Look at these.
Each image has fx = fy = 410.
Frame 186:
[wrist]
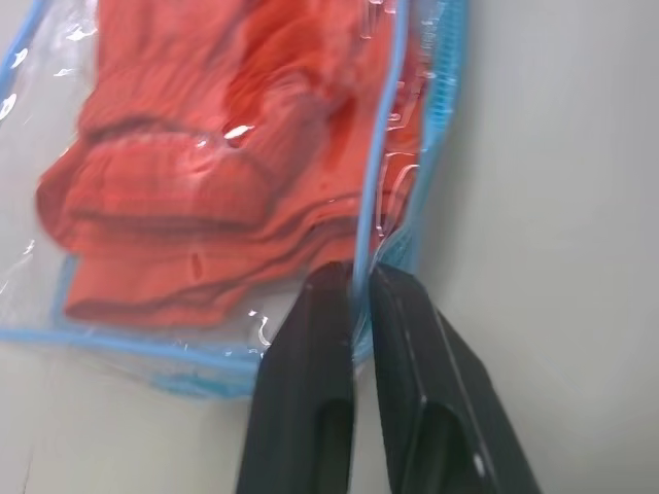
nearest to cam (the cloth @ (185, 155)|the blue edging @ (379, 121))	the blue edging
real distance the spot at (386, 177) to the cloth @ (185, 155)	66mm
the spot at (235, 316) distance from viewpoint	129mm
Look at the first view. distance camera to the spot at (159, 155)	131mm
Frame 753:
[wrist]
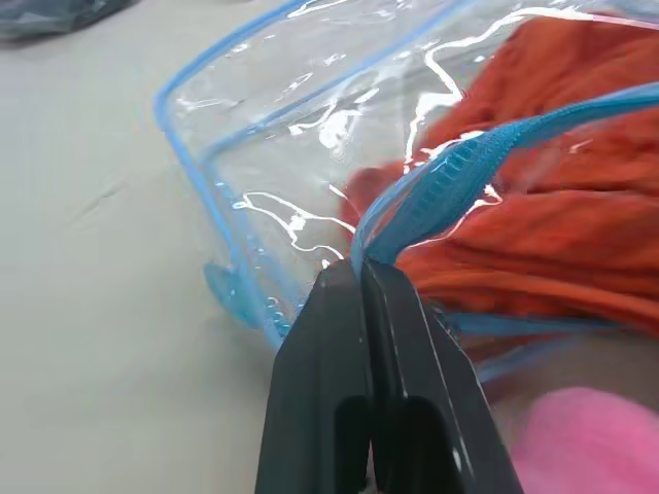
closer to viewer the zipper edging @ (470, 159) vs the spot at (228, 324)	the zipper edging @ (470, 159)
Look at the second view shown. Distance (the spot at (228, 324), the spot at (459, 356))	121mm
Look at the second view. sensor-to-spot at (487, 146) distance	88mm
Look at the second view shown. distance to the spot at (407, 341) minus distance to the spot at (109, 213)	-170mm
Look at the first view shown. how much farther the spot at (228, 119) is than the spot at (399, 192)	23mm
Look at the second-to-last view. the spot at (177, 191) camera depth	127mm
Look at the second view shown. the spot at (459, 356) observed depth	62mm
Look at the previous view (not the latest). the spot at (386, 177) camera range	102mm
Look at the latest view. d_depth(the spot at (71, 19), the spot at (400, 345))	361mm
